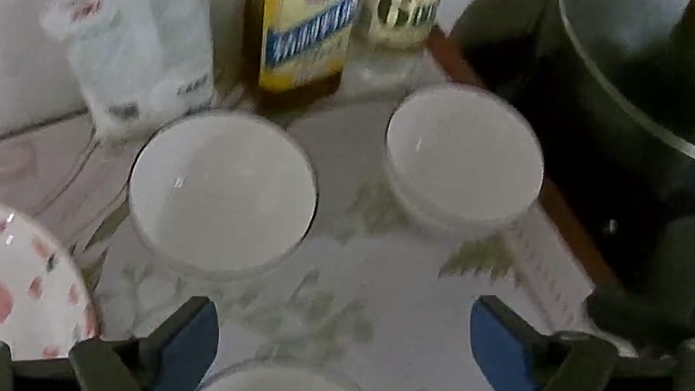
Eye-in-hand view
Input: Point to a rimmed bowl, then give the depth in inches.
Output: 220,196, 15.2 inches
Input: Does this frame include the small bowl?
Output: yes
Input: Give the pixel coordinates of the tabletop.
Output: 331,305
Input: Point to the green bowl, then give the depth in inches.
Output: The camera can't see the green bowl from here.
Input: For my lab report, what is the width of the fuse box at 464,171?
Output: I can't spot any fuse box.
